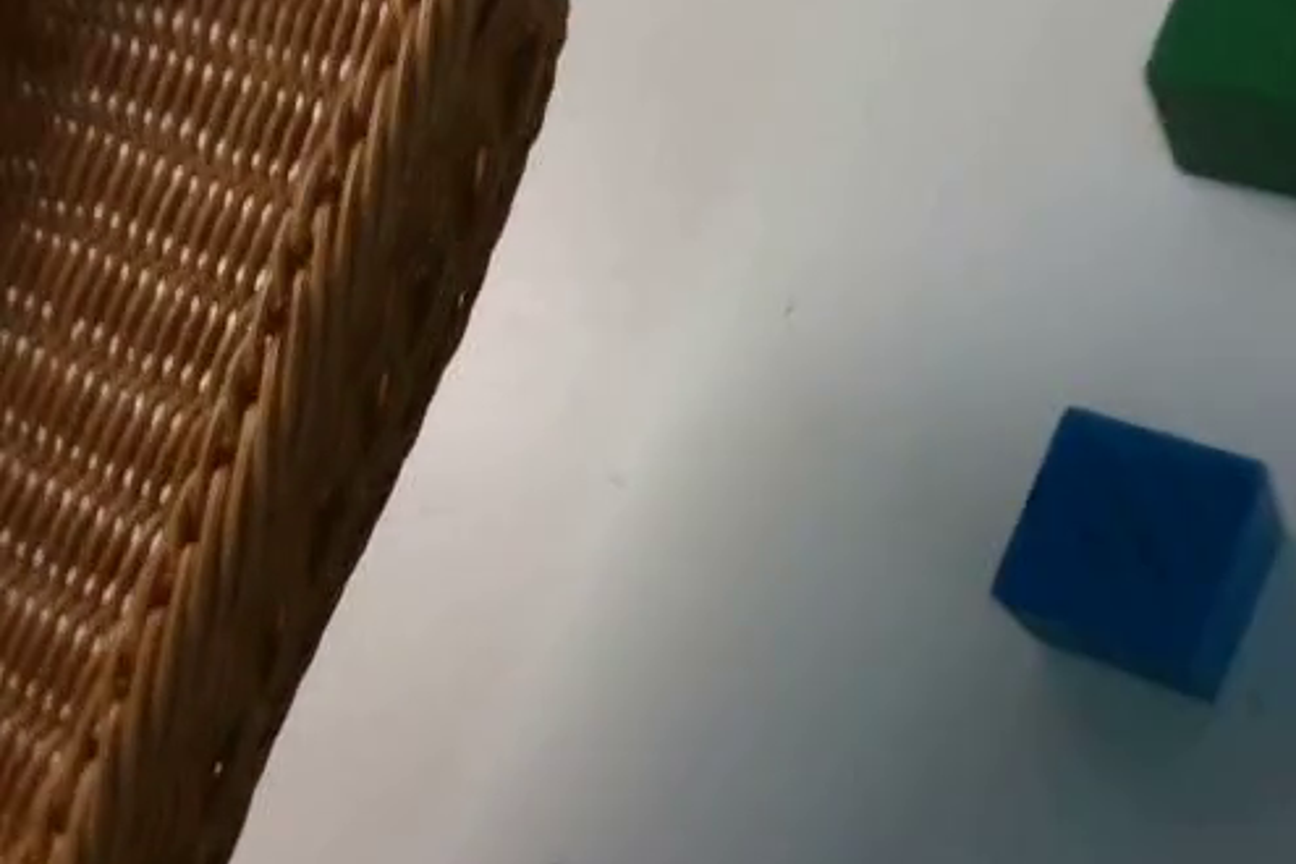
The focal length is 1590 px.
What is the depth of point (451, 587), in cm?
48.4
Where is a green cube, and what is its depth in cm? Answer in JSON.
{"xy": [1276, 74], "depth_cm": 38.5}
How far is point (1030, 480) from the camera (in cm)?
43.0
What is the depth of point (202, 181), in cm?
32.2
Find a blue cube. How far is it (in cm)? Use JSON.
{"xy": [1142, 551], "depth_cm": 36.1}
